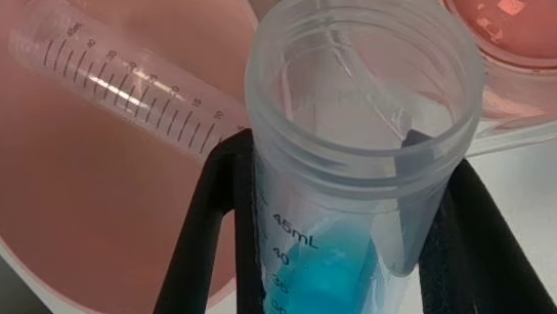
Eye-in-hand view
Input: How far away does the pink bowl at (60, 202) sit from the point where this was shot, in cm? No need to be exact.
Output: It's roughly 28 cm from the lens.
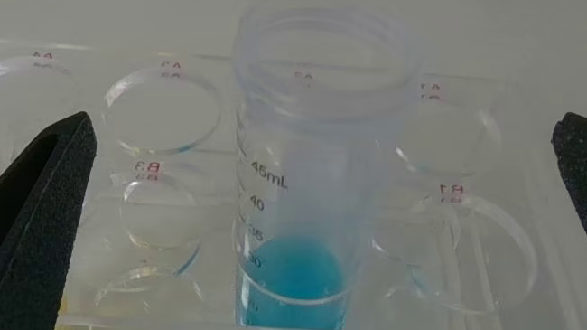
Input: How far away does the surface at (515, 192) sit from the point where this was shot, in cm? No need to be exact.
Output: It's roughly 25 cm from the lens.
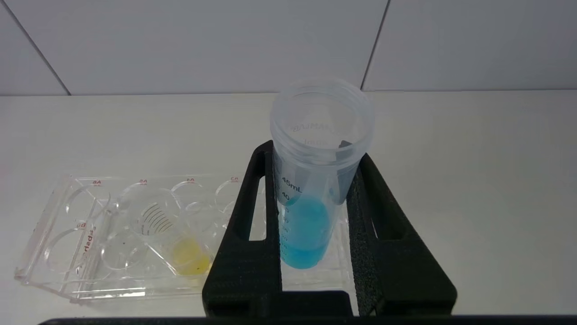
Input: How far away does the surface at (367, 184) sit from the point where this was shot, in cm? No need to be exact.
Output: It's roughly 10 cm from the lens.
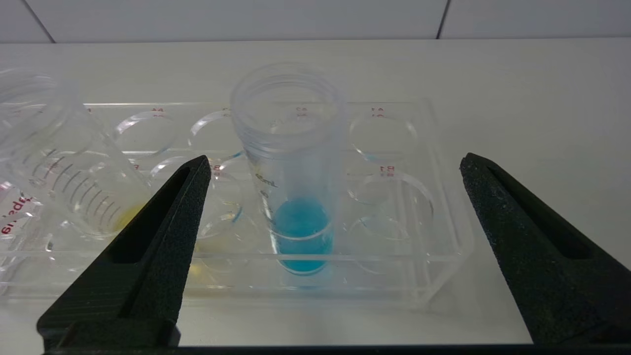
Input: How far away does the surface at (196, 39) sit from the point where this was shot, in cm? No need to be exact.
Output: It's roughly 34 cm from the lens.
